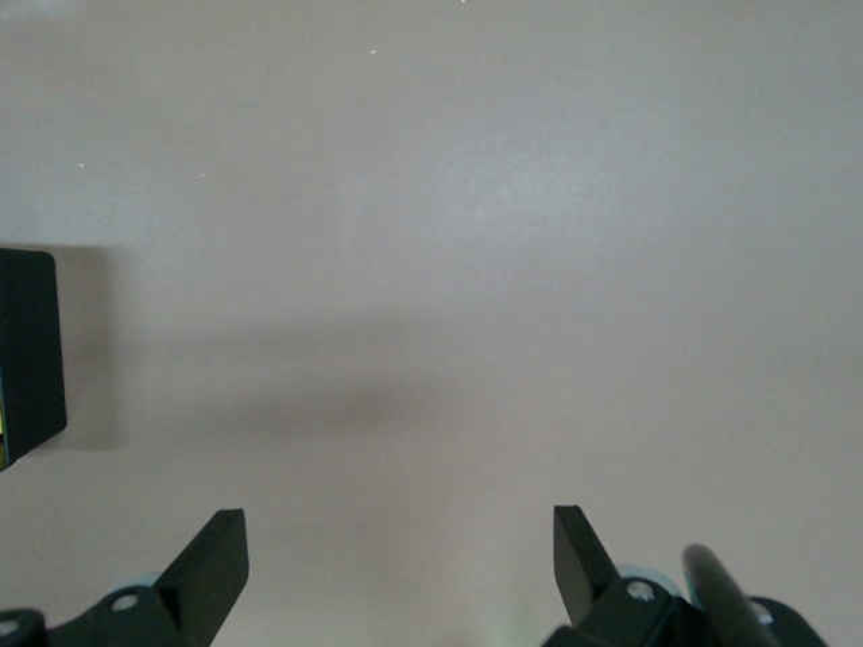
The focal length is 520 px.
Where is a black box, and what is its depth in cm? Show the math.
Location: (31, 356)
Edges: (33, 251), (33, 448)
Size in the image = 448 − 251 = 197 px
Physical size ≈ 22.2 cm
Distance = focal length × physical size / size in the image = 520 × 22.2 / 197 = 58.6 cm
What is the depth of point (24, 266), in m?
0.564
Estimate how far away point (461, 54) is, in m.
0.582
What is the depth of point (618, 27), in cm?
57.5
